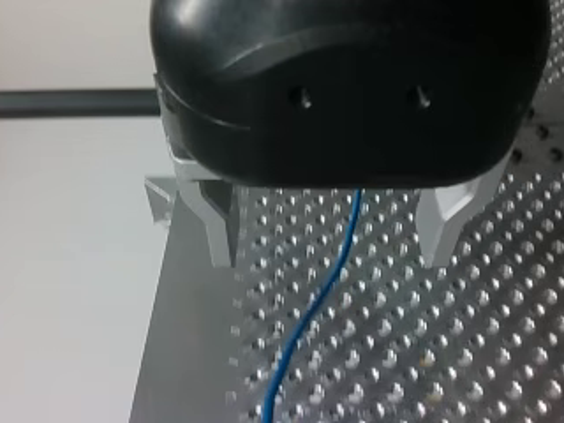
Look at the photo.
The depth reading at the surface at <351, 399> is 11 inches.
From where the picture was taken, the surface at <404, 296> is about 12 inches away.
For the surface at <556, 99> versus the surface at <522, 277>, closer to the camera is the surface at <522, 277>.
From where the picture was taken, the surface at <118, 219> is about 16 inches away.
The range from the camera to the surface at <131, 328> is 13 inches.
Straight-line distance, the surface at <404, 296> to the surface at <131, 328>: 6 inches.
